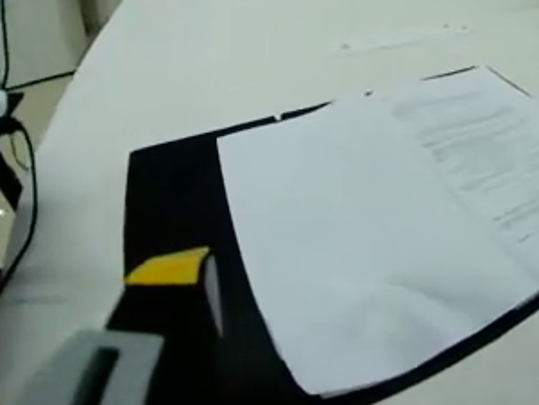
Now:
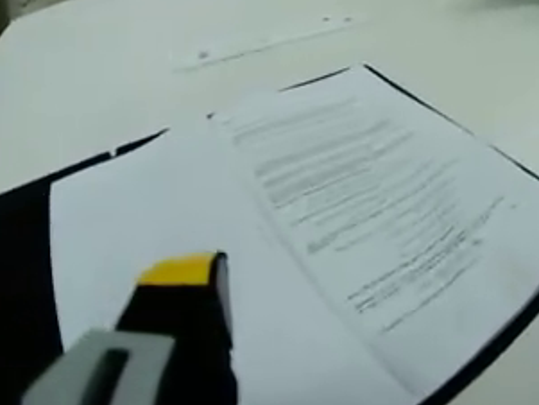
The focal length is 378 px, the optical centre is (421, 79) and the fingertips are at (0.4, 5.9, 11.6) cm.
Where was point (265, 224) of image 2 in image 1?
[428, 172]
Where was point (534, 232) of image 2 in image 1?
out of view
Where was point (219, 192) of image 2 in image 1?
[387, 149]
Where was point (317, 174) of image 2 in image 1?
[462, 141]
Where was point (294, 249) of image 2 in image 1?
[451, 189]
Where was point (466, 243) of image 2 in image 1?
out of view
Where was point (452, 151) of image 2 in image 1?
out of view
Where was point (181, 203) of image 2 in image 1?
[355, 156]
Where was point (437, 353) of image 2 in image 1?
out of view
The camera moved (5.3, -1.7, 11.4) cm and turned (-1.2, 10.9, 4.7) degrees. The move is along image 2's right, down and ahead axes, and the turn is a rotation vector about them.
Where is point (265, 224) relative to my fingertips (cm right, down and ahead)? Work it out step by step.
In image 1: (428, 172)
Lens distortion: too large to triangulate
Depth by eye ≈ 22.4 cm
Right of the camera ≈ -10.4 cm
Down from the camera ≈ 9.7 cm
Offset = (right, down, depth) - fingertips = (-10.4, 9.7, 22.4) - (0.4, 5.9, 11.6) = (-10.8, 3.8, 10.8) cm
Between the fingers? no
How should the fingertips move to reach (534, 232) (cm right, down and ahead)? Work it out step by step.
In image 1: out of view, so can't triangulate
Depth by eye ≈ 23.9 cm
Right of the camera ≈ 7.9 cm
Down from the camera ≈ 10.6 cm
Offset = (right, down, depth) - fingertips = (7.9, 10.6, 23.9) - (0.4, 5.9, 11.6) = (7.5, 4.7, 12.3) cm
Between the fingers? no
